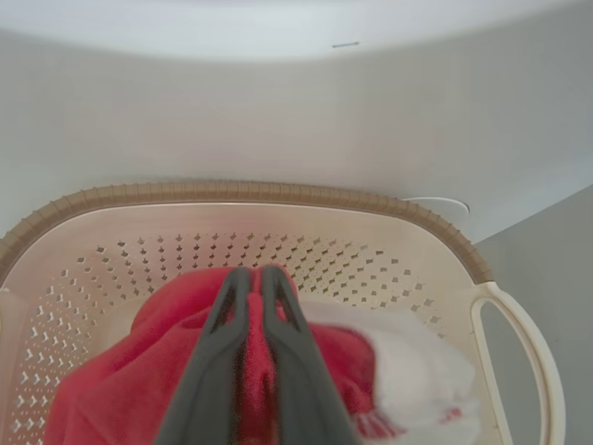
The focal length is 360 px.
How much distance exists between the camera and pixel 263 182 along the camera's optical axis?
246 millimetres

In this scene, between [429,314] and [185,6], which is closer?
[185,6]

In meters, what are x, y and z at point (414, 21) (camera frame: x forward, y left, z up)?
(0.153, -0.047, 0.080)

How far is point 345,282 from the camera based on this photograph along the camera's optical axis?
0.30m

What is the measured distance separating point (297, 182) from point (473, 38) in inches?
5.18

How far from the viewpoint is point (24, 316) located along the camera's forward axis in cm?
19.4

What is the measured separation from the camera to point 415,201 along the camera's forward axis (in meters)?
0.28

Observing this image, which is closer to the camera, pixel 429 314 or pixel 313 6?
pixel 313 6

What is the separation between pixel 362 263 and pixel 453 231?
0.226 ft

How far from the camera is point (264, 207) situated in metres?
0.24

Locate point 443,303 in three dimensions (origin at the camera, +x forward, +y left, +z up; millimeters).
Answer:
(260, -102, -57)

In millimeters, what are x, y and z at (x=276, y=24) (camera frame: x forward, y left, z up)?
(152, 9, 81)

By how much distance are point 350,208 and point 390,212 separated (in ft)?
0.09

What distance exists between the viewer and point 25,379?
0.630ft

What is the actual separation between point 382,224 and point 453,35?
134 mm

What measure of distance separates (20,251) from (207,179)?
0.12 meters

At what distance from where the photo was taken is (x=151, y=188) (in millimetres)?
222

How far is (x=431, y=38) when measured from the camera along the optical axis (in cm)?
15.4

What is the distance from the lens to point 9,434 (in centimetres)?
16.9

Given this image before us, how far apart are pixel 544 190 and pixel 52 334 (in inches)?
13.63

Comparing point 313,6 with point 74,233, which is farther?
point 74,233
